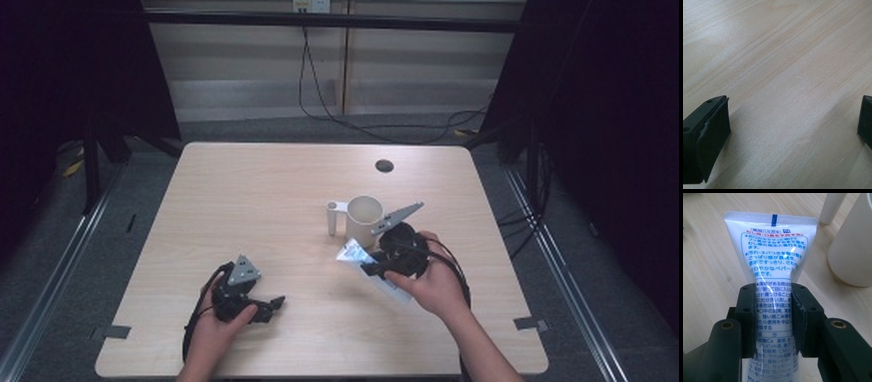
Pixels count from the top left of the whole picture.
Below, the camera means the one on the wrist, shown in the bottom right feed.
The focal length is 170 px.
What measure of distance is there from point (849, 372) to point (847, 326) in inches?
0.94

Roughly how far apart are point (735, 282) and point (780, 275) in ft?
0.395

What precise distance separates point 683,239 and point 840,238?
19.8 cm

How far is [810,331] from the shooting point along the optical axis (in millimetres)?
78

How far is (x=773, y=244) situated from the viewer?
0.106 meters

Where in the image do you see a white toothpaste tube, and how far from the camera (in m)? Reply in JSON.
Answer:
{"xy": [773, 252], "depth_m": 0.104}

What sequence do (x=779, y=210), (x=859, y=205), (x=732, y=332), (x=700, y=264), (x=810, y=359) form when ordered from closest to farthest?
(x=732, y=332) < (x=859, y=205) < (x=810, y=359) < (x=700, y=264) < (x=779, y=210)

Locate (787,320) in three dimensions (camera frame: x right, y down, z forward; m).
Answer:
(0.005, 0.017, 0.093)

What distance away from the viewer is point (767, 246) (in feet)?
0.344

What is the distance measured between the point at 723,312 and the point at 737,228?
116mm

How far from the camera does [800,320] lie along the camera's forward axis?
0.267ft

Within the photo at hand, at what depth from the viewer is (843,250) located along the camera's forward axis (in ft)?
0.577

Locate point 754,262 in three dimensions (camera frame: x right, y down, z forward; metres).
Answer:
(-0.014, -0.015, 0.099)

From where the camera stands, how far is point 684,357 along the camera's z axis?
57 mm

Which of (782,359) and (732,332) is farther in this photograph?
(782,359)

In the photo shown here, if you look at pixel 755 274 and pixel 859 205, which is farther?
pixel 859 205

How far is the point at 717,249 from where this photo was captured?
22.0 centimetres

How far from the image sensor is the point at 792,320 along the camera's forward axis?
9.4cm
